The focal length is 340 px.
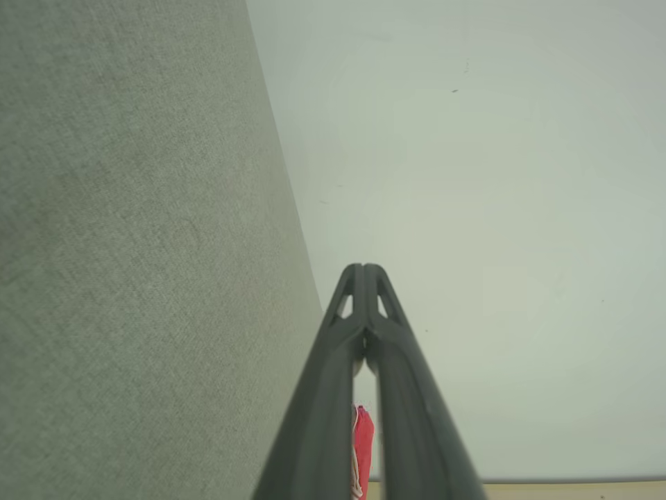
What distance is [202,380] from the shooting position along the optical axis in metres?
0.22

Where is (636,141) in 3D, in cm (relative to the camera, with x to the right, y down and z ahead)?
(50.7, -18.1, 52.0)

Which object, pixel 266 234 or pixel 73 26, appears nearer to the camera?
pixel 73 26

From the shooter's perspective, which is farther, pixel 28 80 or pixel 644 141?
pixel 644 141

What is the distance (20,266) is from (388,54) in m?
0.52

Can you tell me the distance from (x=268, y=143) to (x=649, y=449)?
1.35 m

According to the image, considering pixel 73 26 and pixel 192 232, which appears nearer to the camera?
pixel 73 26

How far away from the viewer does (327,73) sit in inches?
20.54

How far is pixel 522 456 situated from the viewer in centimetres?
101.4

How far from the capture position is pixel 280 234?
37.7 centimetres

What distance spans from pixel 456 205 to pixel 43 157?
0.61 metres

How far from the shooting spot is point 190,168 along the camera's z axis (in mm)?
214

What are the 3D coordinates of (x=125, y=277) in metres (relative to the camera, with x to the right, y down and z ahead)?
(-0.100, 0.013, 0.167)

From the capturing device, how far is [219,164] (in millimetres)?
246

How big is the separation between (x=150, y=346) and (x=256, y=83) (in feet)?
0.90

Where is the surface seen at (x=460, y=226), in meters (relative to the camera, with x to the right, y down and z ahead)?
(0.251, -0.047, 0.654)

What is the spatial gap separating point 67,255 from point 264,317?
0.19 meters

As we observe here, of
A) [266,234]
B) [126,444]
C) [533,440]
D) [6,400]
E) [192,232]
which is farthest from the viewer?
[533,440]

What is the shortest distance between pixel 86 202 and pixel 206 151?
0.322ft

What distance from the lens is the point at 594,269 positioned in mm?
672

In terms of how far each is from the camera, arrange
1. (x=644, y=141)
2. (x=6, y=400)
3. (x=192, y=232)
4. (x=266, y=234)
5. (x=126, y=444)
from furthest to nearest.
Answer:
(x=644, y=141), (x=266, y=234), (x=192, y=232), (x=126, y=444), (x=6, y=400)

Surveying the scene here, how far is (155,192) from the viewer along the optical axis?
18.5 cm

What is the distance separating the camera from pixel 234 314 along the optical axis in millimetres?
263
